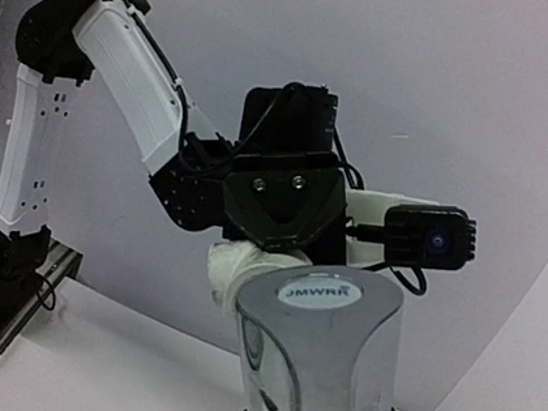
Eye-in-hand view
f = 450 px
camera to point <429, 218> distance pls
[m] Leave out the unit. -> 0.24
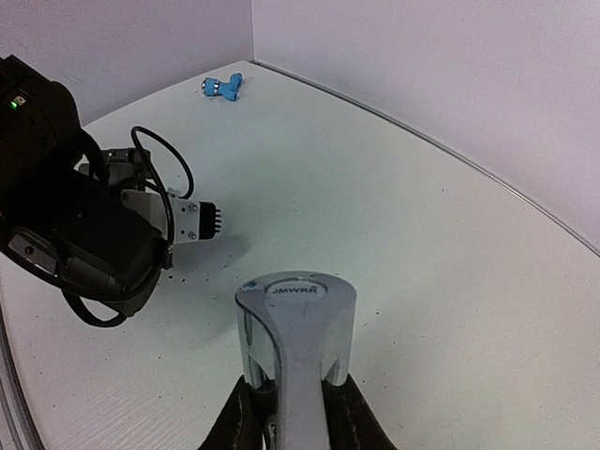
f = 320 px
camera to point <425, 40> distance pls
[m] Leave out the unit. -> 0.47
